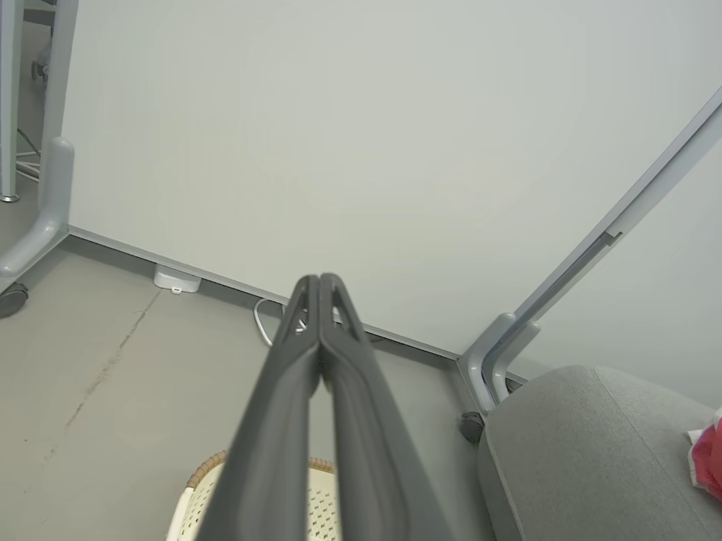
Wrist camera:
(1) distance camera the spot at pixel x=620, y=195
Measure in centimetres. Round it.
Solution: It's 74 centimetres away.
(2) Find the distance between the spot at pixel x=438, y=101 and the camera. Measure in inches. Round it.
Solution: About 24 inches.
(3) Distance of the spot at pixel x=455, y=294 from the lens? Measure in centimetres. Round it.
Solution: About 84 centimetres from the camera.
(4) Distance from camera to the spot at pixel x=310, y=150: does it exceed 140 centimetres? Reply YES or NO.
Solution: NO.
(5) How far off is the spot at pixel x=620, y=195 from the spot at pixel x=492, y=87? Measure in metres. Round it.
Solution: Straight line: 0.35 metres.
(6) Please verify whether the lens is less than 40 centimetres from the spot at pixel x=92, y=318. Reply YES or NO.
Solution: NO.
